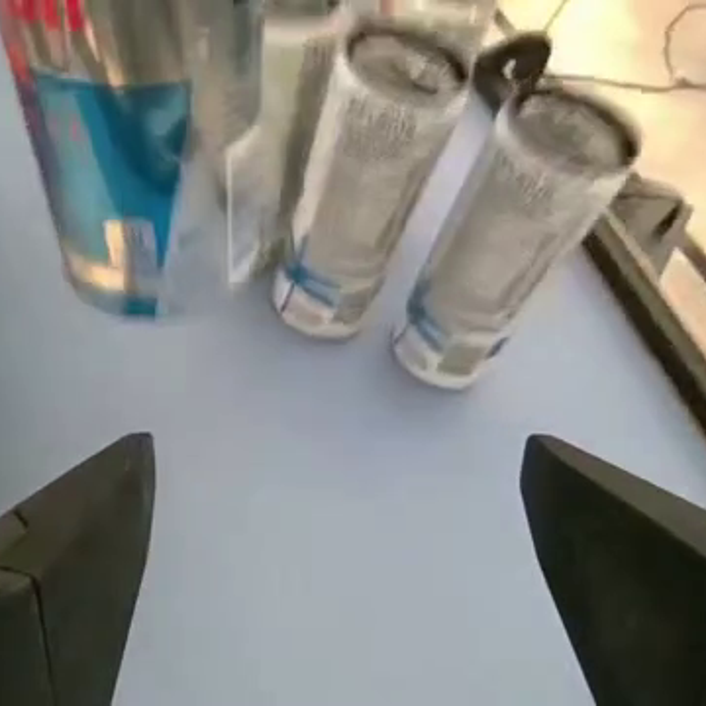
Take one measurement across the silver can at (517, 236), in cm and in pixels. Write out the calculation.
Real span ≈ 14.7 cm
Edge pixels: (474, 378), (564, 88)
Span in the image = √((564 − 474)² + (378 − 88)²) = 304 px
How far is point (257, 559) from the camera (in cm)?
28.5
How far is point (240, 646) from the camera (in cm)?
26.3
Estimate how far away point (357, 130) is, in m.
0.256
